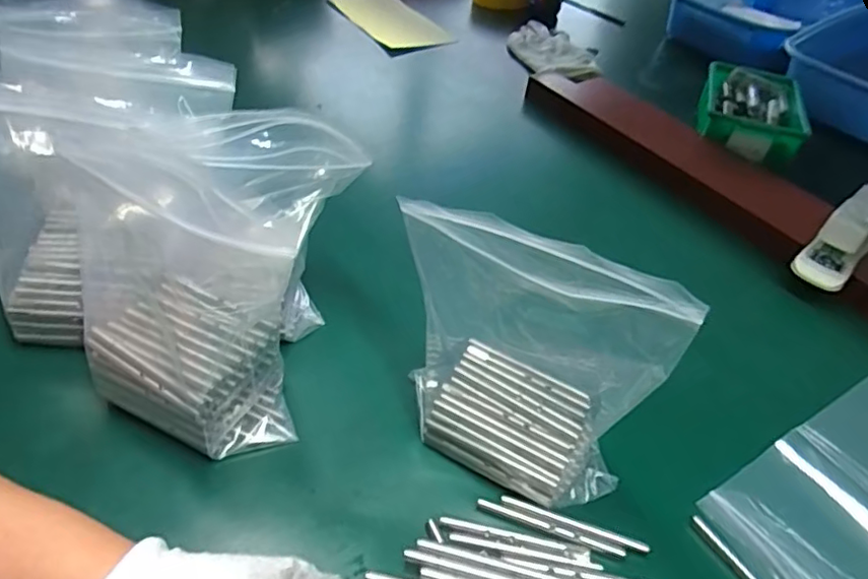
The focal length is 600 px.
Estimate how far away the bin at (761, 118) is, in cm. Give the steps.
Opposite edges: (697, 104), (811, 131)
True size ≈ 12.8 cm
Size in the image = sqrt((811 - 697)^2 + (131 - 104)^2) = 117 px
Depth = focal length * true size / size in the image = 600 * 12.8 / 117 = 65.6 cm
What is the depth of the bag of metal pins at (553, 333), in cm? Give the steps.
Opposite edges: (398, 200), (704, 321)
True size ≈ 17.5 cm
Size in the image = sqrt((704 - 398)^2 + (321 - 200)^2) = 329 px
Depth = focal length * true size / size in the image = 600 * 17.5 / 329 = 31.9 cm
